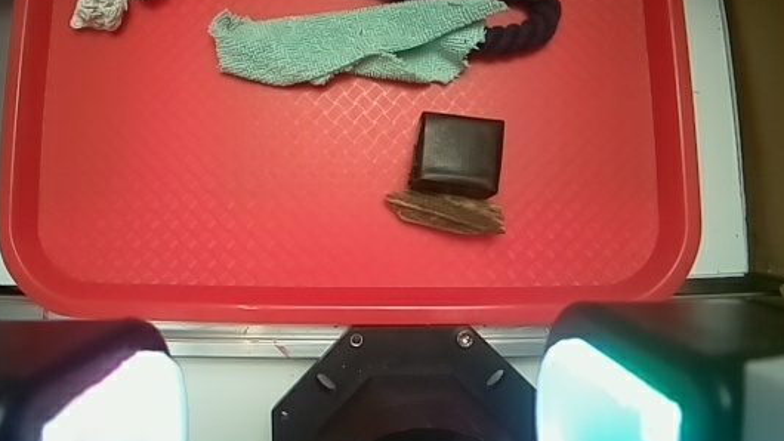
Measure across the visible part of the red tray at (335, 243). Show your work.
True size ≈ 42.7 cm
Edge pixels: (8, 77), (688, 77)
Size in pixels = 688 − 8 = 680 px
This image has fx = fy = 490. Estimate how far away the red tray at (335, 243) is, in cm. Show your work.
Distance from the camera = focal length × true size ÷ size in pixels = 490 × 42.7 ÷ 680 = 30.8 cm
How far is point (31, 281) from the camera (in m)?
0.290
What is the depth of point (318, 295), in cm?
29.1
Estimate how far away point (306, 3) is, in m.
0.316
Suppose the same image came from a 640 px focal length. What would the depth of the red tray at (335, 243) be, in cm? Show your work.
Distance from the camera = focal length × true size ÷ size in pixels = 640 × 42.7 ÷ 680 = 40.2 cm
